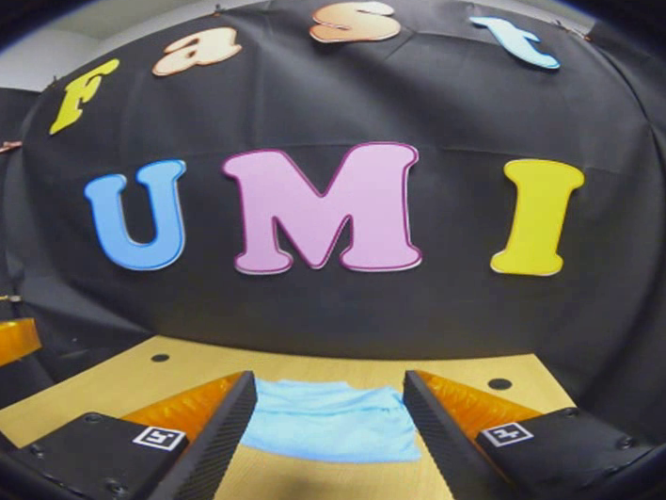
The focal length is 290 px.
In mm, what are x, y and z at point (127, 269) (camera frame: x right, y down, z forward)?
(-521, 44, 576)

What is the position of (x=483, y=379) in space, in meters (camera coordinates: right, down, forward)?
(0.385, 0.355, 0.562)

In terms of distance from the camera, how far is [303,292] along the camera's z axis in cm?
60.5

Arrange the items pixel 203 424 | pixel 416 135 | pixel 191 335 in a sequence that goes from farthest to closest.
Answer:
pixel 191 335 > pixel 416 135 > pixel 203 424

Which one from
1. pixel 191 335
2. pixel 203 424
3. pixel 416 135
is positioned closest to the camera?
pixel 203 424

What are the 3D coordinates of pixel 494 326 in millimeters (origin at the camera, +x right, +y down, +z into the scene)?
(410, 207, 604)

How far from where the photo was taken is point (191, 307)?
639 millimetres

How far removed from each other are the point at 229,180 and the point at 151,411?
1.743 feet

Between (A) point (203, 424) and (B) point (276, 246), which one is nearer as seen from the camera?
(A) point (203, 424)

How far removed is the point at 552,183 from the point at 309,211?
56.3cm

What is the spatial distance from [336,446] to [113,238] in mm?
723

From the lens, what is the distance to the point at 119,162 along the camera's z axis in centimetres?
52.7

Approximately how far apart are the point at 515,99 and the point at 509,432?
0.697 m

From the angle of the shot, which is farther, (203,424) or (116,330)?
(116,330)

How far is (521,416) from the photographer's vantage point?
0.231 ft

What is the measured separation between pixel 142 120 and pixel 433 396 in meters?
0.804

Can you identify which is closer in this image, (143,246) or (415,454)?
(415,454)

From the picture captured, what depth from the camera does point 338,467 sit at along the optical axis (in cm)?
31.6

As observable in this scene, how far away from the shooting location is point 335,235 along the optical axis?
0.557 metres

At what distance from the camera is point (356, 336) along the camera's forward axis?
2.099 ft

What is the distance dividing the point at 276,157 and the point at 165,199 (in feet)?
0.899

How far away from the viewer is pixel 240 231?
1.856ft

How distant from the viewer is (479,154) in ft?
1.613
